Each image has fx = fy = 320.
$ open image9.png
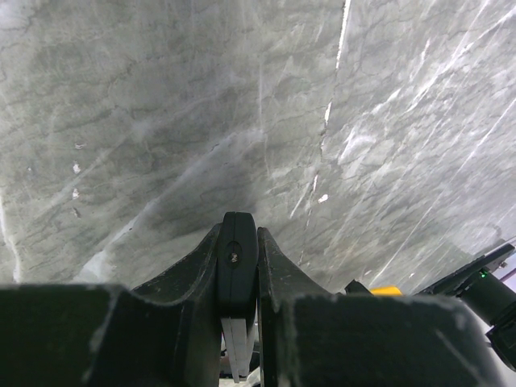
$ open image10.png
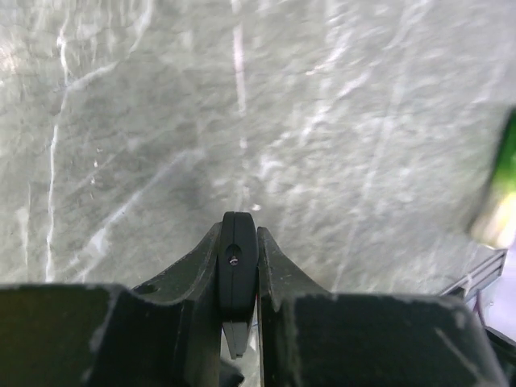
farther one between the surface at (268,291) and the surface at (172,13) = surface at (172,13)
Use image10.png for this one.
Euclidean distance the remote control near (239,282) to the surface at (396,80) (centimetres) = 31.0
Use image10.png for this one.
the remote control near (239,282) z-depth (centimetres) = 9.9
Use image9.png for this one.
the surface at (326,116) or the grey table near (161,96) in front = grey table near (161,96)
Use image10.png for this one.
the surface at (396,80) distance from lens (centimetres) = 32.6
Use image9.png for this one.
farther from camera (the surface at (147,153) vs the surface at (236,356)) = surface at (236,356)
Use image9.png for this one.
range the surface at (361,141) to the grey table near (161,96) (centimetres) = 10.8
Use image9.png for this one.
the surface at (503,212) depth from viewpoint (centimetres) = 39.0
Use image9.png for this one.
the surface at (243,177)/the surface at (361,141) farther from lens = surface at (361,141)
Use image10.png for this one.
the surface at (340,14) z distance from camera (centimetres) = 26.3
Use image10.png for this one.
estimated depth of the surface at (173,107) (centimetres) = 20.6
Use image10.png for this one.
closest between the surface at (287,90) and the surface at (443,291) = surface at (287,90)
